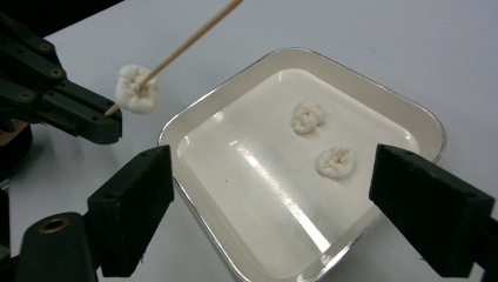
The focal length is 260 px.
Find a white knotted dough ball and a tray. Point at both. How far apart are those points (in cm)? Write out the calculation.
White knotted dough ball: at (138, 102), depth ≈ 12.6 cm
Tray: at (285, 217), depth ≈ 15.3 cm
Gap across the image ≈ 10.1 cm
Depth gap = 15.3 - 12.6 = 2.7 cm
Distance = √(gap across the image² + depth gap²) = √(10.1² + 2.7²) = 10.5 cm
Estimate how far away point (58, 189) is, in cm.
20.7
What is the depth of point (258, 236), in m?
0.150
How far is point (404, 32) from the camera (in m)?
0.235
